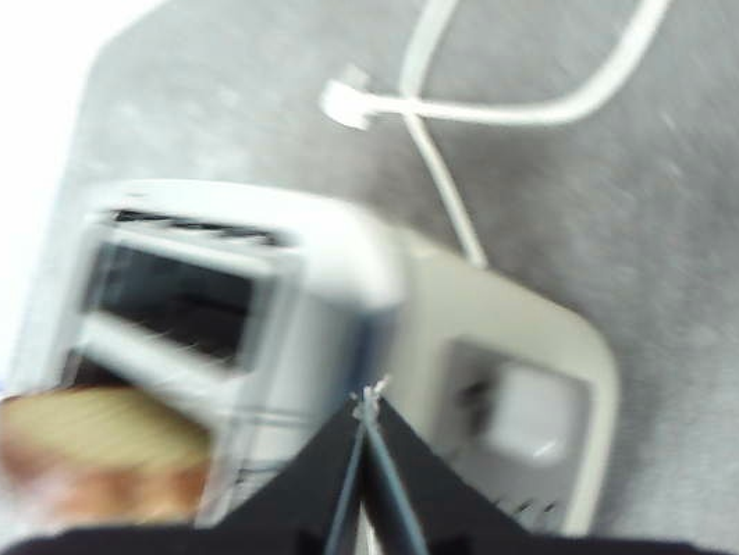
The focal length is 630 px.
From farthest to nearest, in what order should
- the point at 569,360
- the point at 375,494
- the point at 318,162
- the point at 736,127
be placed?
the point at 318,162 > the point at 736,127 > the point at 569,360 > the point at 375,494

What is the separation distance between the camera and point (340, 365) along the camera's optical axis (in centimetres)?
18.6

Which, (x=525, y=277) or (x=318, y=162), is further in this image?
(x=318, y=162)

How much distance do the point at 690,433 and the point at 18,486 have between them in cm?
27.2

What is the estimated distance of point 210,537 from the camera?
0.187 ft

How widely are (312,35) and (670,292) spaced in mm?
401

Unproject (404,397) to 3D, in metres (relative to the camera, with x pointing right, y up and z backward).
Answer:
(0.010, -0.035, -0.183)

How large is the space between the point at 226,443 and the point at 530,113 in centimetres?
27.4

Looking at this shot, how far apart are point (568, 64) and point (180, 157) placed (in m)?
0.458

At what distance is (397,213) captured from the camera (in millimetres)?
446

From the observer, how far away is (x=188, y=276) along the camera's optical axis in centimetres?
27.1

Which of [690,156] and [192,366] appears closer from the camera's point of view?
[192,366]

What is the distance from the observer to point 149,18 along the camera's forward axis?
832 mm

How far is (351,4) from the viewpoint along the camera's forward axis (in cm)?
53.8

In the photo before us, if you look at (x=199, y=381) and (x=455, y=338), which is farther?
(x=199, y=381)

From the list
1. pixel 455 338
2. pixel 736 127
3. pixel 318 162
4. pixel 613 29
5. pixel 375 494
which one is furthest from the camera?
pixel 318 162

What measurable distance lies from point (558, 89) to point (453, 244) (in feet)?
0.366

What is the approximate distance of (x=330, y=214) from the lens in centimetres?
20.3

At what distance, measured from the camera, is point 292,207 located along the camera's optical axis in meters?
0.215

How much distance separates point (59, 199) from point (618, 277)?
33.33 inches

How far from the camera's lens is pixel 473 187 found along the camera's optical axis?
1.324 ft

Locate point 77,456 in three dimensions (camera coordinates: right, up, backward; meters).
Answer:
(-0.098, -0.061, -0.213)

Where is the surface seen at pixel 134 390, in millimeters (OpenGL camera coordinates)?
(-99, -48, -267)
